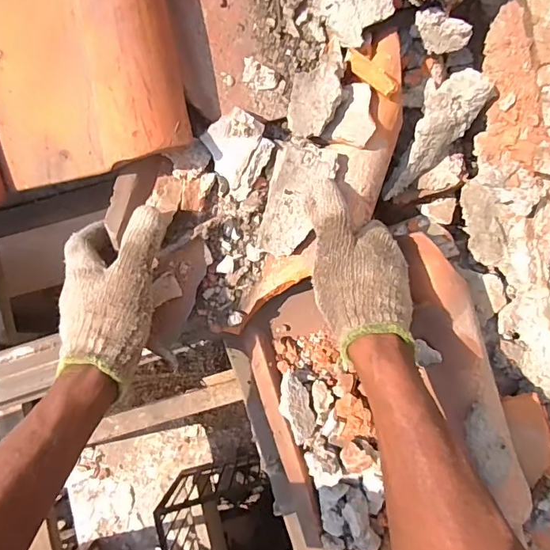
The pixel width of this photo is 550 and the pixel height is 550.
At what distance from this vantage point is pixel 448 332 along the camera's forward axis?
0.439 meters

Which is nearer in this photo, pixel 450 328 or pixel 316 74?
pixel 316 74

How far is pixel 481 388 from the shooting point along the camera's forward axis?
441 mm

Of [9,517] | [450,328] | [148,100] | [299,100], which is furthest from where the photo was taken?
[450,328]

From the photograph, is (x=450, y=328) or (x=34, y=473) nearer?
(x=34, y=473)

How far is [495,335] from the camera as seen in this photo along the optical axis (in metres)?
0.513

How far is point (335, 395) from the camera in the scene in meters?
0.459

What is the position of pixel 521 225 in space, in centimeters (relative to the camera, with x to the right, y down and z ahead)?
(25.6, -5.3, 48.6)

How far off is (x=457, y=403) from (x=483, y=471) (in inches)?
2.59

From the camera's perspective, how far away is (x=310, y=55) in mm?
394

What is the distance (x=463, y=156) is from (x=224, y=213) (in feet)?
0.867

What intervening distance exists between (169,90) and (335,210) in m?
0.155

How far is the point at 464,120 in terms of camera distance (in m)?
0.430

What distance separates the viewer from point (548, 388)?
0.506 meters

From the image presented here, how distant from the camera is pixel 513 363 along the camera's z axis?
1.673ft

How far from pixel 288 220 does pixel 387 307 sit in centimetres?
10.6

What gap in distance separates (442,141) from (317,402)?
277mm

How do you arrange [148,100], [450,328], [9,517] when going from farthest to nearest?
[450,328] > [148,100] > [9,517]

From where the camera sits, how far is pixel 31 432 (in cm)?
29.0

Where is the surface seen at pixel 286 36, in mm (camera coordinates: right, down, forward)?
(9, -205, 389)

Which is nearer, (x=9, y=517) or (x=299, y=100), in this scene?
(x=9, y=517)

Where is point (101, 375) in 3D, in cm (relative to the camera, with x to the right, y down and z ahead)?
(-11.9, 6.8, 32.0)

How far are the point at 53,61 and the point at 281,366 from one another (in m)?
0.335
